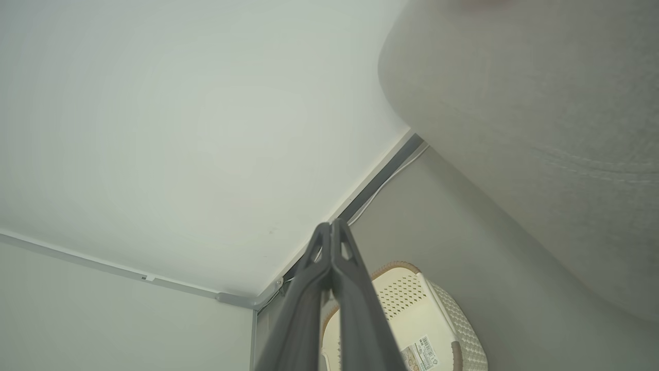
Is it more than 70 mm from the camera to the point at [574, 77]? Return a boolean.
True

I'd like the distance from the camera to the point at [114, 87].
57.4 cm.

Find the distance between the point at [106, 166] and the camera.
67.7 cm.

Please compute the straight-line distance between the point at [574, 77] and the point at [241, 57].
61.9 cm.

